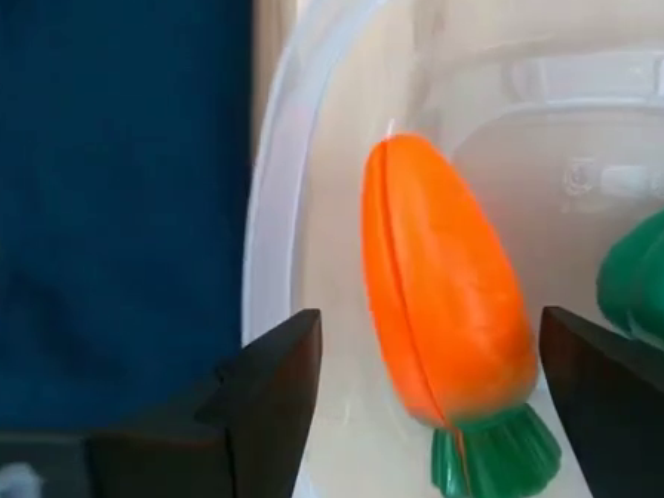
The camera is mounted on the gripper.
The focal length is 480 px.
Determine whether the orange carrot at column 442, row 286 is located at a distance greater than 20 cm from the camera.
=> no
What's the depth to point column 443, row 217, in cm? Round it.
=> 10
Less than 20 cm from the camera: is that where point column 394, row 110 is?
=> yes
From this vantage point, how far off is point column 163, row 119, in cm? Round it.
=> 16
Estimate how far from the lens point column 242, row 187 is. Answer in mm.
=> 160
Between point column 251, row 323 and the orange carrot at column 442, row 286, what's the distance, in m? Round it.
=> 0.08
